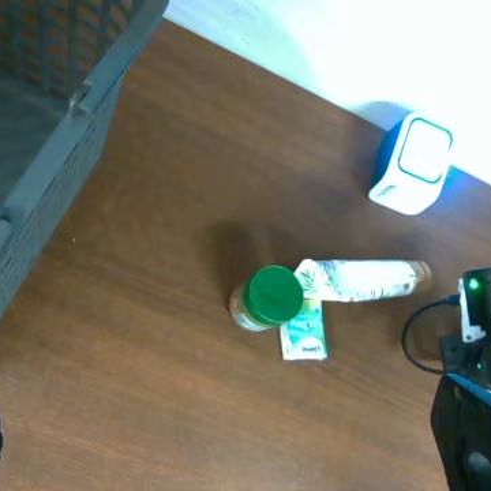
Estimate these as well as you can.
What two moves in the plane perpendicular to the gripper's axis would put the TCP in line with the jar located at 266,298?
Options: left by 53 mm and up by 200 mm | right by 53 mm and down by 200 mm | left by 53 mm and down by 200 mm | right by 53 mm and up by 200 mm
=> right by 53 mm and down by 200 mm
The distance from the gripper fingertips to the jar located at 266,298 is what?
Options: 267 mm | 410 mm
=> 410 mm
